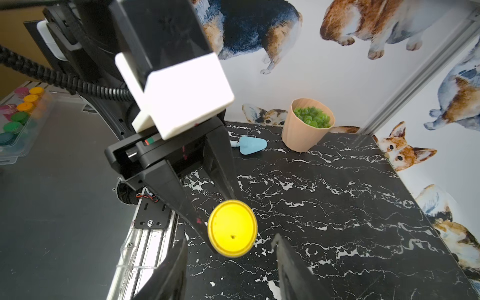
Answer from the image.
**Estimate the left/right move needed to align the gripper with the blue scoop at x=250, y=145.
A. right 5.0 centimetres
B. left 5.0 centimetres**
A. right 5.0 centimetres

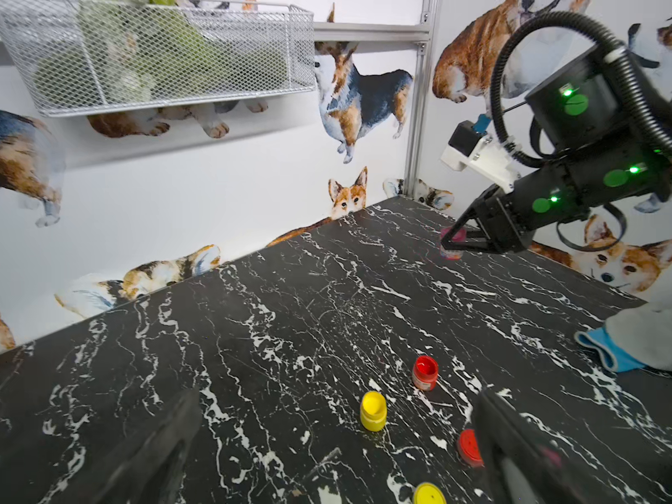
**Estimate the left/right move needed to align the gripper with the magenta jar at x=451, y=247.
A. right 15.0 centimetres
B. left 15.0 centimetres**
A. right 15.0 centimetres

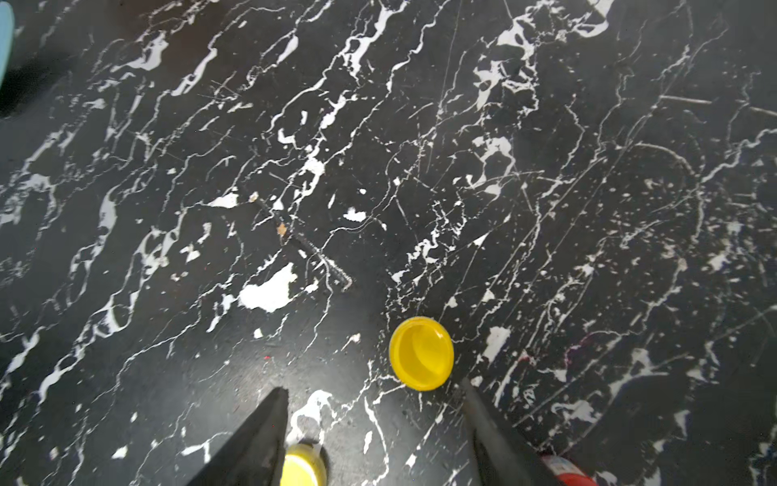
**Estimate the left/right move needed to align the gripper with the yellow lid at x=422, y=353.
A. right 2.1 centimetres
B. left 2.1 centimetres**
A. right 2.1 centimetres

